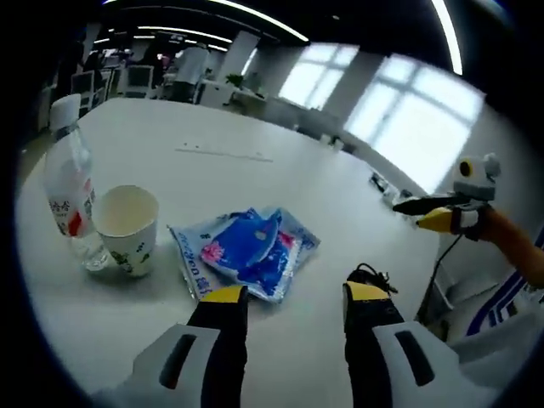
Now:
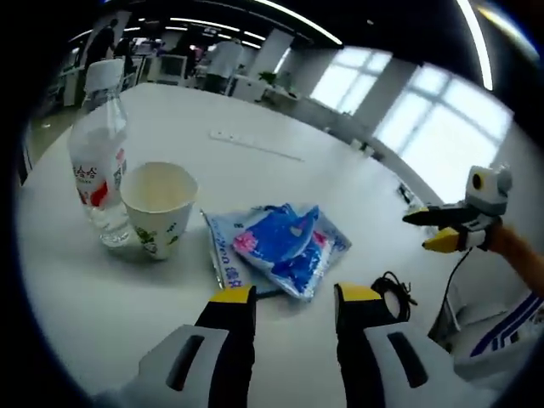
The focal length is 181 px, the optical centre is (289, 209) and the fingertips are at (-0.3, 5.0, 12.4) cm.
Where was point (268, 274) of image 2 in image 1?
[235, 281]
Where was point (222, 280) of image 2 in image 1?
[194, 291]
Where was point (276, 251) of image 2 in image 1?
[243, 257]
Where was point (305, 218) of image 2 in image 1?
[270, 220]
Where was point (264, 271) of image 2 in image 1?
[231, 278]
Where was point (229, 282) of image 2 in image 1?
[201, 292]
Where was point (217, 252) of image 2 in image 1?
[186, 265]
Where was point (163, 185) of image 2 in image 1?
[127, 209]
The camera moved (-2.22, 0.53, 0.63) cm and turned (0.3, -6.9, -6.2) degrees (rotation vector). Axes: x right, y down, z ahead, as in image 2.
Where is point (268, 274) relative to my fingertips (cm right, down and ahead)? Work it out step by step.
Same point in image 1: (235, 281)
Lens distortion: too large to triangulate
Depth ≈ 17.2 cm
Right of the camera ≈ -2.2 cm
Down from the camera ≈ 6.5 cm
From the fingertips = (right, down, depth) − fingertips = (-2.2, 6.5, 17.2) − (-0.3, 5.0, 12.4) = (-1.9, 1.5, 4.8) cm
Between the fingers? no
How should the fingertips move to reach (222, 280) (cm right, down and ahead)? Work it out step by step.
Same point in image 1: (194, 291)
Lens distortion: too large to triangulate
Depth ≈ 15.6 cm
Right of the camera ≈ -6.5 cm
Down from the camera ≈ 6.9 cm
From the fingertips = (right, down, depth) − fingertips = (-6.5, 6.9, 15.6) − (-0.3, 5.0, 12.4) = (-6.2, 1.9, 3.2) cm
Between the fingers? no
